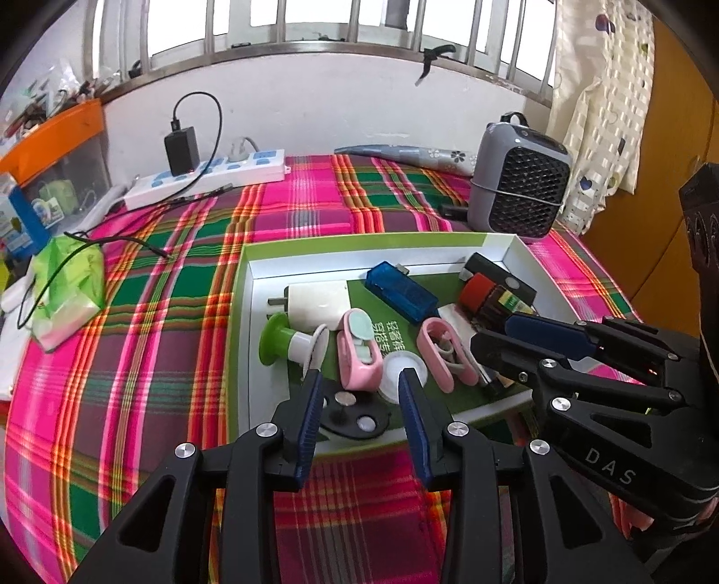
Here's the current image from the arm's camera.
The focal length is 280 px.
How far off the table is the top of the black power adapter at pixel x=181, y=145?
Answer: About 0.095 m
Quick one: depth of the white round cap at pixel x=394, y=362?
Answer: About 0.150 m
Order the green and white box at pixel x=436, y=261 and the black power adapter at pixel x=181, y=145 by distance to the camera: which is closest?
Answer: The green and white box
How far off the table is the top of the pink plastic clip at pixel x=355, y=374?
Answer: About 0.029 m
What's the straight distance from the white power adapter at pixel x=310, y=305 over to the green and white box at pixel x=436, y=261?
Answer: About 0.122 m
